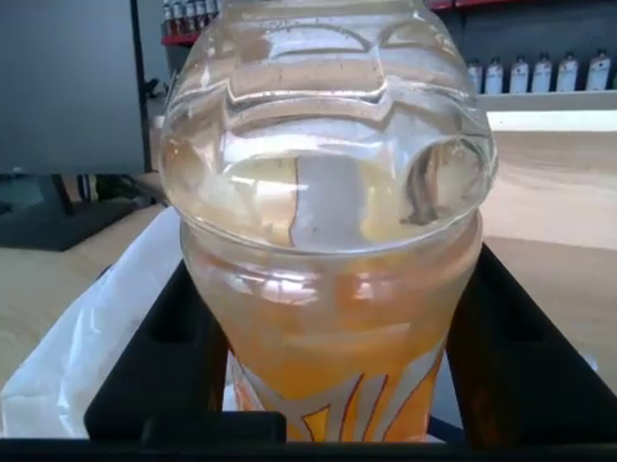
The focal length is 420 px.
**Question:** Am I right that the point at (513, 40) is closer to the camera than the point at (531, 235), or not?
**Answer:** nope

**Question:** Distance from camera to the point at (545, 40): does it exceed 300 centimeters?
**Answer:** nope

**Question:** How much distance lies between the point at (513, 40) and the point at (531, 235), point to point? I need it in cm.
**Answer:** 158.4

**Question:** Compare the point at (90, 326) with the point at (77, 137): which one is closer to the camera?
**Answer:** point at (90, 326)

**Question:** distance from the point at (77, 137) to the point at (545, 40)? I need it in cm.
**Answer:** 182.7

